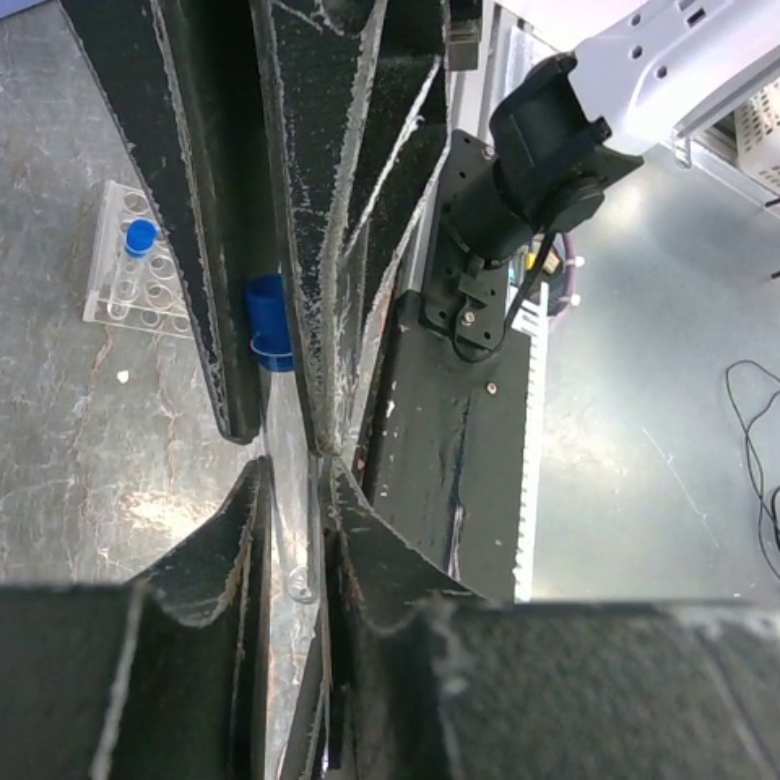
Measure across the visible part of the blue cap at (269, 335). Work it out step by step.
True size ≈ 1.8 cm
Edge pixels: (262, 277), (274, 370)
Size in the image = √((274 − 262)² + (370 − 277)²) = 94 px
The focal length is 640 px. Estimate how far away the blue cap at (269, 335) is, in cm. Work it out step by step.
Depth = focal length × true size ÷ size in the image = 640 × 1.8 ÷ 94 = 12.3 cm
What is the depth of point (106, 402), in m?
0.353
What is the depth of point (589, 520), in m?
0.467
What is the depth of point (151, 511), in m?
0.344
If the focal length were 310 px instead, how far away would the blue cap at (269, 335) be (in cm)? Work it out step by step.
Depth = focal length × true size ÷ size in the image = 310 × 1.8 ÷ 94 = 5.9 cm
